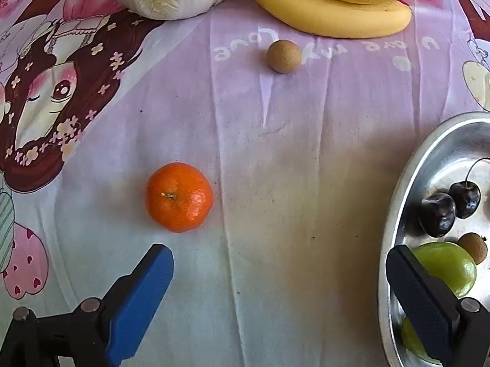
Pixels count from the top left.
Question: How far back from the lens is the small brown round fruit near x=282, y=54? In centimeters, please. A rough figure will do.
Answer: 18

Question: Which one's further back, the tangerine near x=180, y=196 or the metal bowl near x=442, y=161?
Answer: metal bowl

